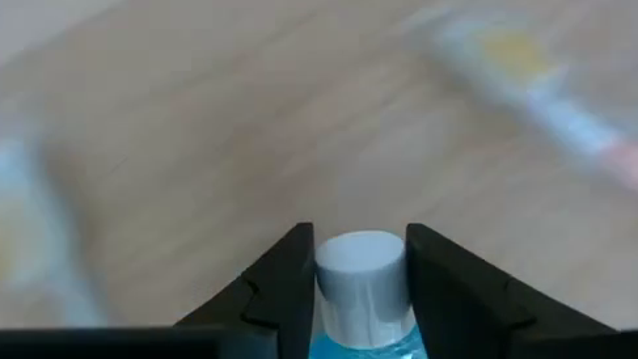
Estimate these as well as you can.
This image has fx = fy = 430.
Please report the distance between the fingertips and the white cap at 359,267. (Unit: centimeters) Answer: 1.6 cm
